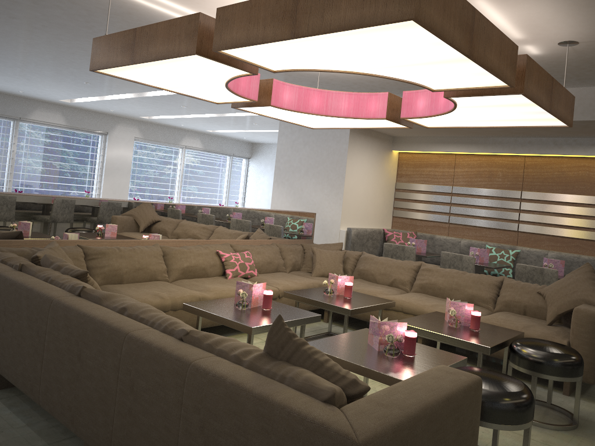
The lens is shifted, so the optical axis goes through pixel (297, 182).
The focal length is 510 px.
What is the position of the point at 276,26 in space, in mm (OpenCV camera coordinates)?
(-97, -716, 2355)

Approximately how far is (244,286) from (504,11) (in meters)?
2.47

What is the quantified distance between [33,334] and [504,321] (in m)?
3.23

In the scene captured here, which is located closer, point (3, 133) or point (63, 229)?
point (63, 229)

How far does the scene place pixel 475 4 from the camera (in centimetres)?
322

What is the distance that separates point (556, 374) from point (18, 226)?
3622mm

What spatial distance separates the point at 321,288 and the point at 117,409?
270 cm

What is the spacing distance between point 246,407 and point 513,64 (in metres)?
2.20

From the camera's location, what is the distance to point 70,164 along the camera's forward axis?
10593 millimetres

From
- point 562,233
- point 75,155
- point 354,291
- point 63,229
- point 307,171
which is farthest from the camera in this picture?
point 75,155

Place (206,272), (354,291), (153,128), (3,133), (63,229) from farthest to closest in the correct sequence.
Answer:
(153,128)
(3,133)
(354,291)
(206,272)
(63,229)

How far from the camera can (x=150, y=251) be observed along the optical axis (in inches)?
163

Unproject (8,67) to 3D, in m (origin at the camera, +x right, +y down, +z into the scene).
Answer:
(-3.86, -1.54, 6.86)

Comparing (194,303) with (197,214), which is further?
(197,214)

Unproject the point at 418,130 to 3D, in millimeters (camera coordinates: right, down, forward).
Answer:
(1552, -665, 6612)

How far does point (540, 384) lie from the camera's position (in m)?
3.76

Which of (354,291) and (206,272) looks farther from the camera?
(354,291)

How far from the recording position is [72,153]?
1060 centimetres

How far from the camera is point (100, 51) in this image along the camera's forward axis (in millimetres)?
3402

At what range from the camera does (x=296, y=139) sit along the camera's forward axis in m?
7.18

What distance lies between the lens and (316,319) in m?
3.44

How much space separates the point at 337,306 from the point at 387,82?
107 inches

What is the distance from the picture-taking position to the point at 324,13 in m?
2.17
